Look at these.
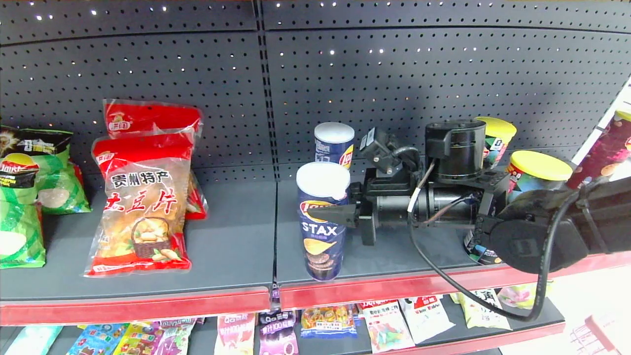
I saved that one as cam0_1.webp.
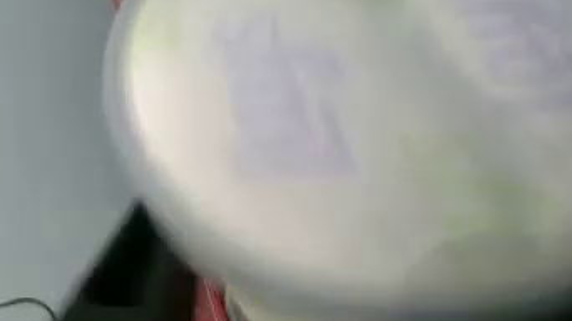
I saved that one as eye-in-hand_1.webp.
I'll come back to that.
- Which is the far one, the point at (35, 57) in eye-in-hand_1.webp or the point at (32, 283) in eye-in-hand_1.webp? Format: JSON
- {"estimate": "point at (35, 57) in eye-in-hand_1.webp"}
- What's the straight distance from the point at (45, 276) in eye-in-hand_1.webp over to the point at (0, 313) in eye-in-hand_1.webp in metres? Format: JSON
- {"estimate_m": 0.13}
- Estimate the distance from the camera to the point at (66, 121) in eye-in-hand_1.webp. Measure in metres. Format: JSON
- {"estimate_m": 1.63}
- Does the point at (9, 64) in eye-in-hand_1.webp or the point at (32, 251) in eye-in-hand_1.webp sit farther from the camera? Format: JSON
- {"estimate": "point at (9, 64) in eye-in-hand_1.webp"}
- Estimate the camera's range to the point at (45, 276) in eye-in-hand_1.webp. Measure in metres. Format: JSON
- {"estimate_m": 1.36}
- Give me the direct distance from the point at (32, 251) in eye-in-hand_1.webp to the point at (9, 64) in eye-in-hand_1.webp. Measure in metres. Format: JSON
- {"estimate_m": 0.71}
